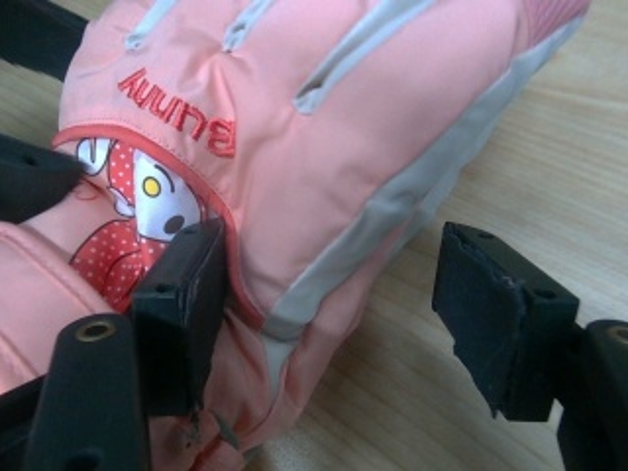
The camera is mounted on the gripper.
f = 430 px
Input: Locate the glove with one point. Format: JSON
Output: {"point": [307, 128]}
